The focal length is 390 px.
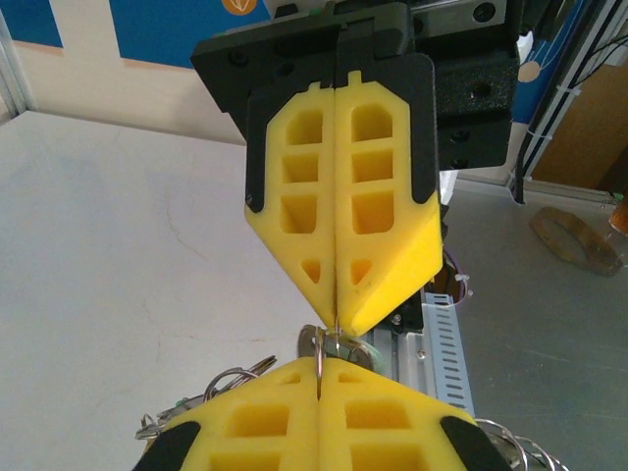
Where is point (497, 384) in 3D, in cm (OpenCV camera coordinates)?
(21.1, 17.1, 43.9)

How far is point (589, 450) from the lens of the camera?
1.290 ft

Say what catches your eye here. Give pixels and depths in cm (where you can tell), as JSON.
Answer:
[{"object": "slotted metal rail", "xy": [446, 339], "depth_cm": 47.8}, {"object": "thin wire ring", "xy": [321, 354]}]

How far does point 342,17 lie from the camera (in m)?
0.11

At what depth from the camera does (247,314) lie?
0.47 m

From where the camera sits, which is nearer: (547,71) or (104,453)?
(104,453)

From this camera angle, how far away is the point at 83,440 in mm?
351

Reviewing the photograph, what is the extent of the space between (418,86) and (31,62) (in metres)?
0.93

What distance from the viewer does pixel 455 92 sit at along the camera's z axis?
127 mm

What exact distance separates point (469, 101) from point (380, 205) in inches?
2.42

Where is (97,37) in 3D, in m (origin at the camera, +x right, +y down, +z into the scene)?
(-0.401, -0.364, 0.706)

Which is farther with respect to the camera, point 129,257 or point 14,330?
point 129,257

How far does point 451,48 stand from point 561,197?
778 millimetres

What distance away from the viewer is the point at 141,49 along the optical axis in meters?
0.71

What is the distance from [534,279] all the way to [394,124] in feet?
1.90

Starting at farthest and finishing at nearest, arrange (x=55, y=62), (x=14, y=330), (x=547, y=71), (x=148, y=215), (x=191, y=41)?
(x=55, y=62)
(x=191, y=41)
(x=547, y=71)
(x=148, y=215)
(x=14, y=330)

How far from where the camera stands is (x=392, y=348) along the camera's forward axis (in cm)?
46.2

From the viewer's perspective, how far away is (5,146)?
68.2 cm
